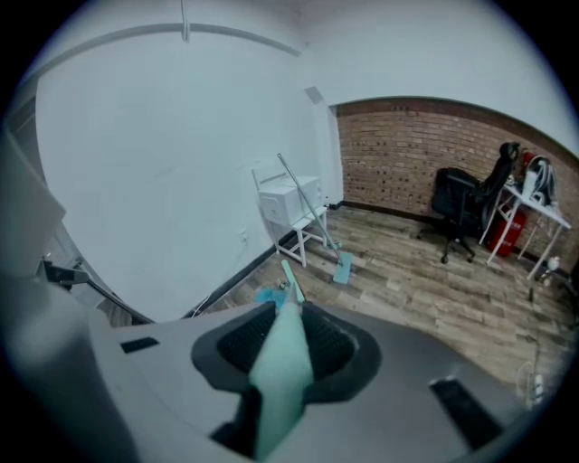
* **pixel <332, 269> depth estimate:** 113.4 centimetres
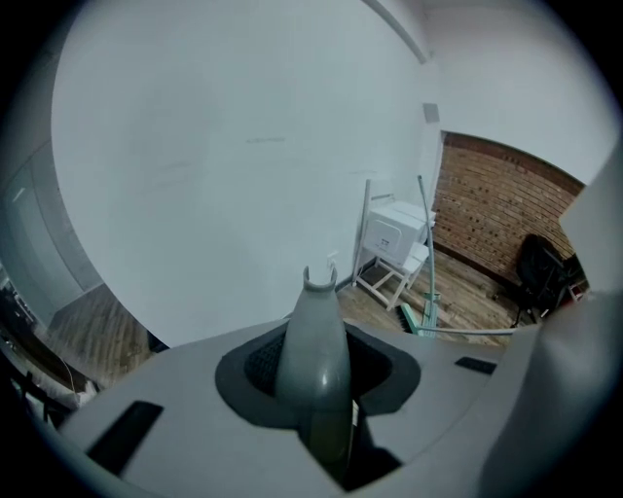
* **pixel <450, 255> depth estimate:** 151.6 centimetres
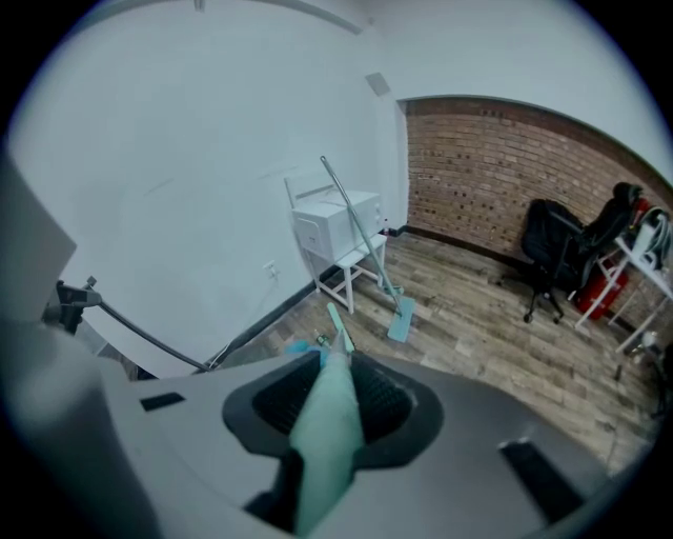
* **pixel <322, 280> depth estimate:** 137.1 centimetres
